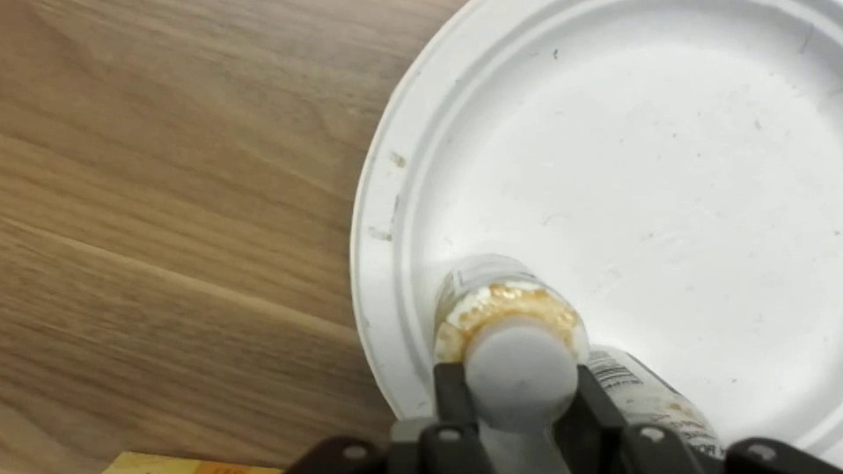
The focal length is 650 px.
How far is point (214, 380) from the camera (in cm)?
26.1
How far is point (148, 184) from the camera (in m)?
0.24
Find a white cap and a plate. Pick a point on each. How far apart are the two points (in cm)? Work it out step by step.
White cap: pixel (521, 362), depth: about 15.5 cm
Plate: pixel (678, 147), depth: about 23.2 cm
Offset across the image: about 10.1 cm
Depth offset = 23.2 - 15.5 = 7.7 cm
Distance = sqrt(offset across the image^2 + depth offset^2) = sqrt(10.1^2 + 7.7^2) = 12.7 cm
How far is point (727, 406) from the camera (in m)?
0.25
